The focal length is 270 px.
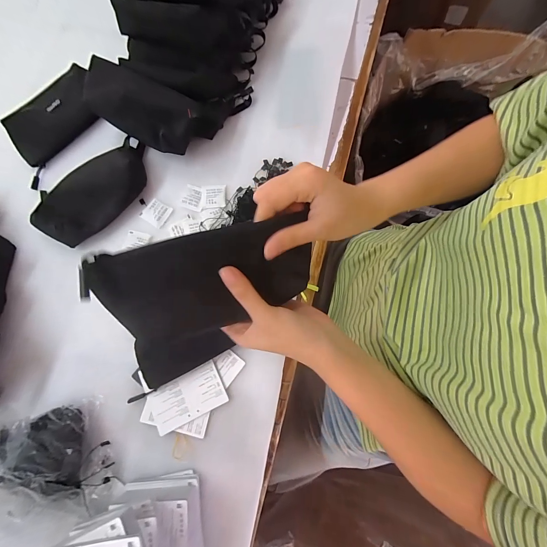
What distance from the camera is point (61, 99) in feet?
1.550

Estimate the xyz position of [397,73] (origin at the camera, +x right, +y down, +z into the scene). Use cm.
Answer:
(37.5, -60.7, 83.3)

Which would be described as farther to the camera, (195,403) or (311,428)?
(311,428)

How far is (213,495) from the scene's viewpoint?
350 mm

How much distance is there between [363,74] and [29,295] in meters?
0.666

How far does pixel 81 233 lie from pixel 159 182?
14.4cm

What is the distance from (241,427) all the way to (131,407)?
15.0cm

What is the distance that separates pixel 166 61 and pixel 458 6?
1698 mm

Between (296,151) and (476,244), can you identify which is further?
(296,151)

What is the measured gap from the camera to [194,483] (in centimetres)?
34.1

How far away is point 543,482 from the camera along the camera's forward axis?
171 mm

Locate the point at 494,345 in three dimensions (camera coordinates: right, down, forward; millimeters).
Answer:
(167, 55, 208)

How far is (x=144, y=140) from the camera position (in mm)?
436

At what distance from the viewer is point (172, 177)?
453 millimetres

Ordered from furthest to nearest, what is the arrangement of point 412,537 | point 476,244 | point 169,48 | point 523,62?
1. point 523,62
2. point 412,537
3. point 169,48
4. point 476,244

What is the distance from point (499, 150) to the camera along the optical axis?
0.290 m

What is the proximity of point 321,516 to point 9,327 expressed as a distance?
68.2cm

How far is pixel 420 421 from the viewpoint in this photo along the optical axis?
0.897 ft

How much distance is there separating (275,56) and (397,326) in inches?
20.10

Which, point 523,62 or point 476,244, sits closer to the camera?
point 476,244

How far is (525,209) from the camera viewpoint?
201 millimetres

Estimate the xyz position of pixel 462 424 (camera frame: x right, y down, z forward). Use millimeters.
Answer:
(152, 121, 221)

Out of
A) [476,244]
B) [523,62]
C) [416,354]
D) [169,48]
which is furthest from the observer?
[523,62]
